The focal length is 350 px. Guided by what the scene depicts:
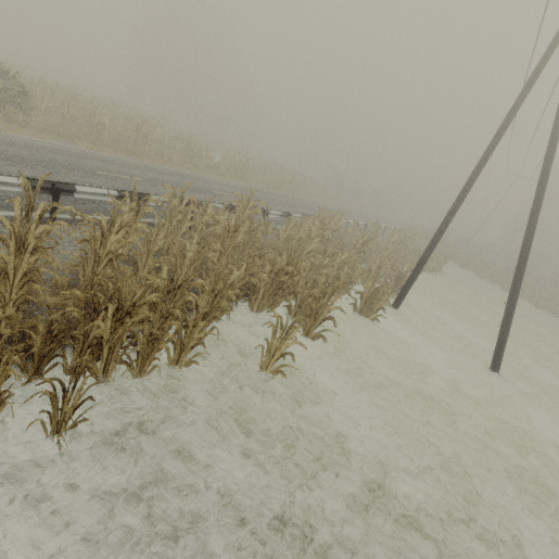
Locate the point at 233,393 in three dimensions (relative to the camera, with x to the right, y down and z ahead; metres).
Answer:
(-0.77, 1.95, 5.98)

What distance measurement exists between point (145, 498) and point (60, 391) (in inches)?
73.1

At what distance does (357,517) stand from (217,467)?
206 cm

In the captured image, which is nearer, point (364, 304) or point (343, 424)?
point (343, 424)

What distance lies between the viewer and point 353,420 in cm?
662

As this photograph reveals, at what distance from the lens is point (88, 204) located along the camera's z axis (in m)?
9.18

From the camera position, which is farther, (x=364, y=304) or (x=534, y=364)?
(x=534, y=364)

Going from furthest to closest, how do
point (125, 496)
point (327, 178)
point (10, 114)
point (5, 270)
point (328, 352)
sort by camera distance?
point (327, 178)
point (10, 114)
point (328, 352)
point (5, 270)
point (125, 496)

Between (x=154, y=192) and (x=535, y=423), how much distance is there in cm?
1416

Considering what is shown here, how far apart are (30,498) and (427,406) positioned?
25.2 feet

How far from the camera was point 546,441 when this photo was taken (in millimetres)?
9059

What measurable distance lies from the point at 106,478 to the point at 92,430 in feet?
2.23

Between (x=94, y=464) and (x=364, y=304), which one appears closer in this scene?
(x=94, y=464)

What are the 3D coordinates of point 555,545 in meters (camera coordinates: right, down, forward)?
(4.68, 4.50, 5.75)

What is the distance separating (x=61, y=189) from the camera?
762 cm

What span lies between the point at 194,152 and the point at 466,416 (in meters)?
22.8

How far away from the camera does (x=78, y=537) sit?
3.36 m

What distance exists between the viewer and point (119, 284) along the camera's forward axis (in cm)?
423

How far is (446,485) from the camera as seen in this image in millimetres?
6026

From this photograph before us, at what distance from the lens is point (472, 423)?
8.33 metres

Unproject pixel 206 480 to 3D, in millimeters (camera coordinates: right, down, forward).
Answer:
(-907, 2518, 4384)

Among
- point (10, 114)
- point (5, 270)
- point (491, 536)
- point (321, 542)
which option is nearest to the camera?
point (321, 542)
